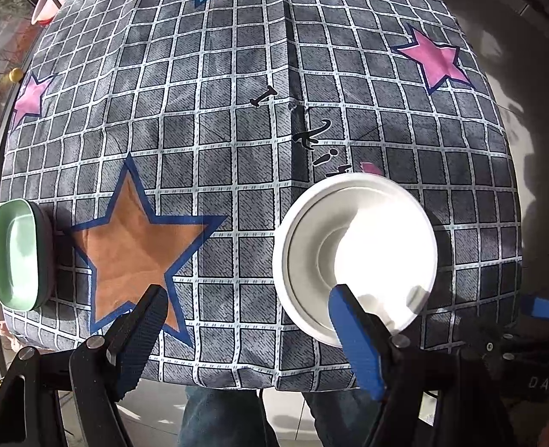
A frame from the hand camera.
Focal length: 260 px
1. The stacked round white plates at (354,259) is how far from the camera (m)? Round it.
roughly 0.23 meters
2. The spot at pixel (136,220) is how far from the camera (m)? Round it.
roughly 0.24 meters
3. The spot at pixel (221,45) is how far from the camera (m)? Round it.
roughly 0.26 meters
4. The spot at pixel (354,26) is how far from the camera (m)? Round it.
roughly 0.26 meters
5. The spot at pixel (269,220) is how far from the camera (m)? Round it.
roughly 0.24 meters
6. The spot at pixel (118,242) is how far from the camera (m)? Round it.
roughly 0.24 meters
